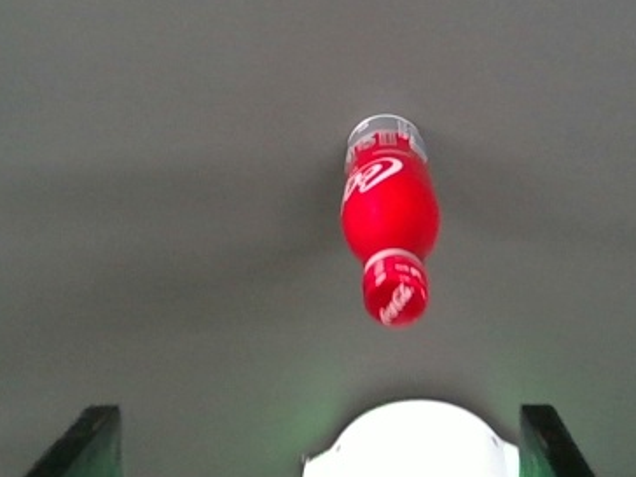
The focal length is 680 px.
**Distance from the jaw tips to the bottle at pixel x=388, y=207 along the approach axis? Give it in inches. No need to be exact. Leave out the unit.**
8

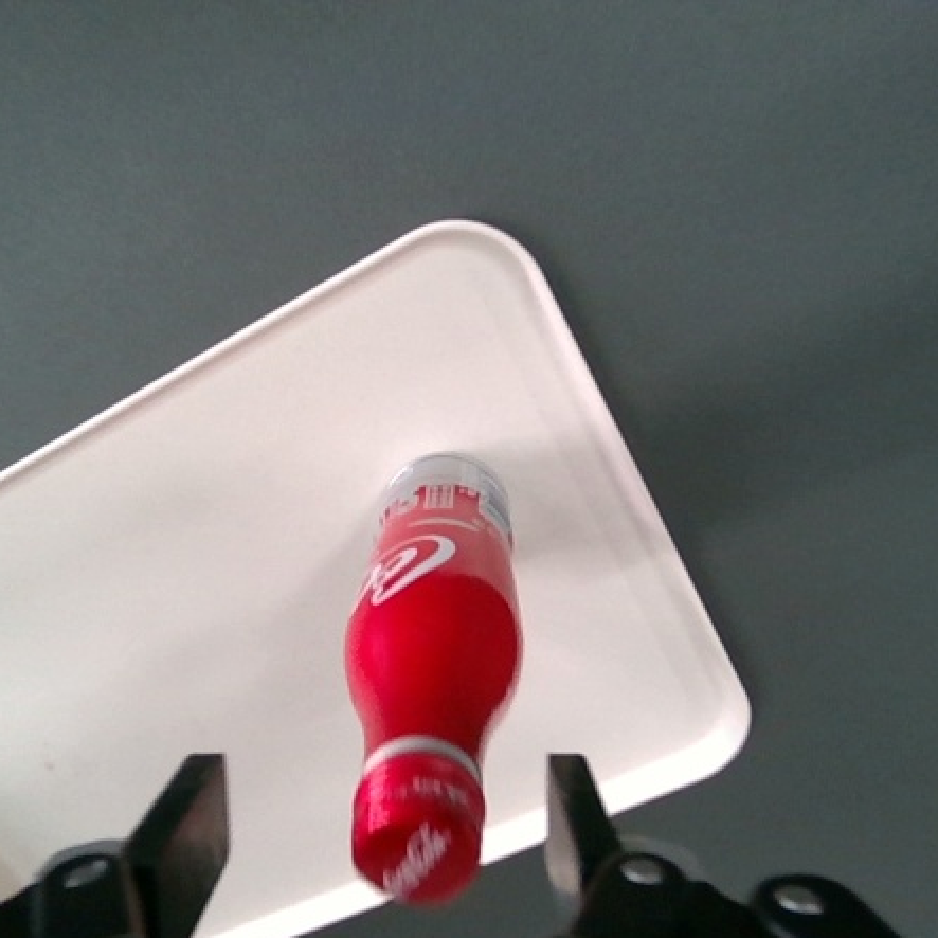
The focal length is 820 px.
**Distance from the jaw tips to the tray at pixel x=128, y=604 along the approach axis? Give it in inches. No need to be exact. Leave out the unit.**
7

